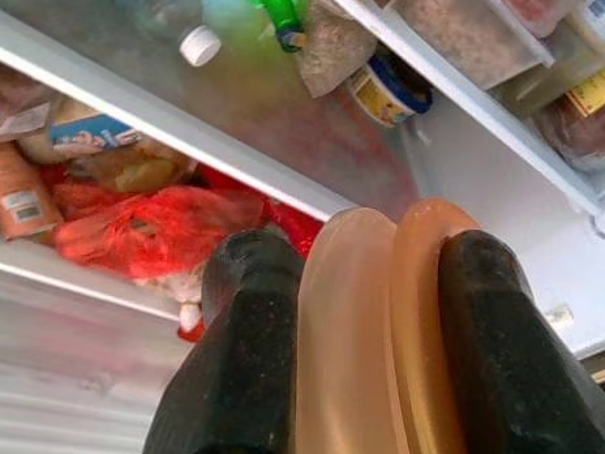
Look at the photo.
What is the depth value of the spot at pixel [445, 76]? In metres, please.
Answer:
0.337
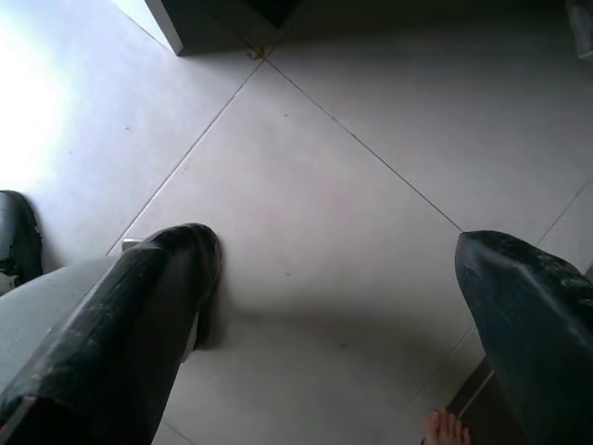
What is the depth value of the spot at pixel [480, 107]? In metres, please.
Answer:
0.725
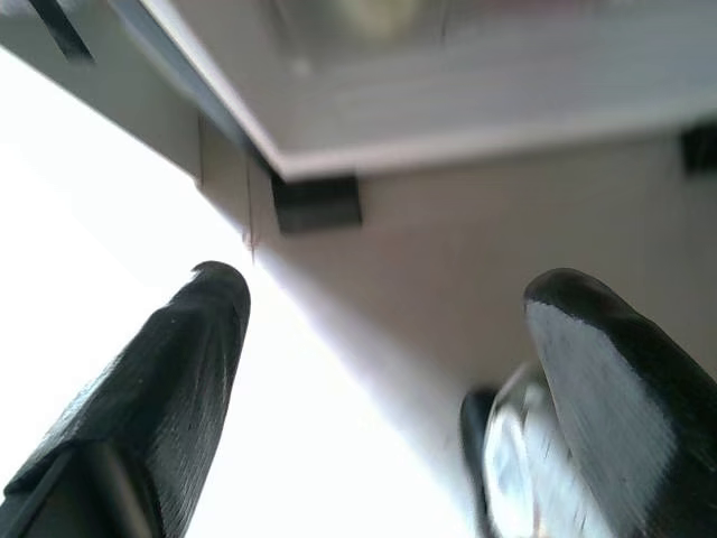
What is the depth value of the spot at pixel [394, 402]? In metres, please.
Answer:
0.590
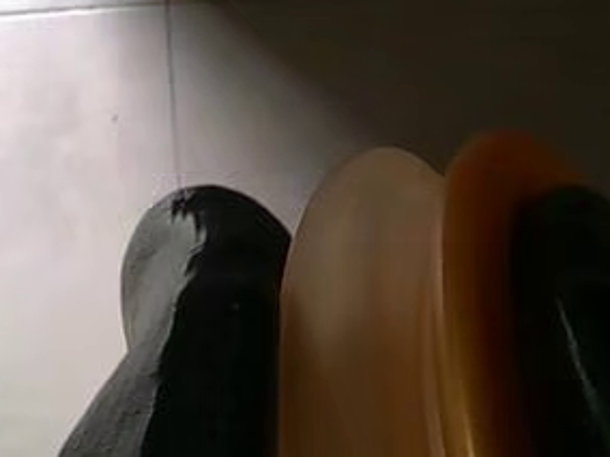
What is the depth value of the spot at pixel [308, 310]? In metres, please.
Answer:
0.085
